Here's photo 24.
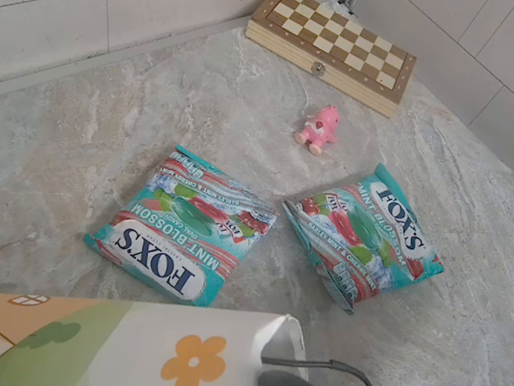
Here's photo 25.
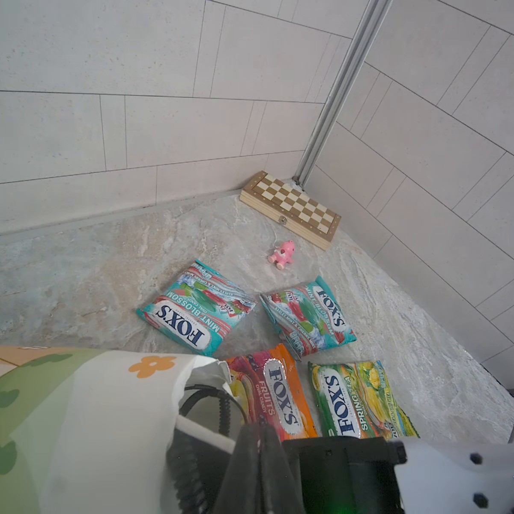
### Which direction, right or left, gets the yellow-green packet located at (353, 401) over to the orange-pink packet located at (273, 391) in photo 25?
left

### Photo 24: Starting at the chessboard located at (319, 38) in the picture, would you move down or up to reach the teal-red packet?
down

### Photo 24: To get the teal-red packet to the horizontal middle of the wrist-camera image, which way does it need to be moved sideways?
left

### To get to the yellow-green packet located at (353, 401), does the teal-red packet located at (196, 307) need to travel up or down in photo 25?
down

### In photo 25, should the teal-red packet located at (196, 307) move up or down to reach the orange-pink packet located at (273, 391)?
down

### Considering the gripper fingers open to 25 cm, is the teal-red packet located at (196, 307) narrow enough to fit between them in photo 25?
Yes.

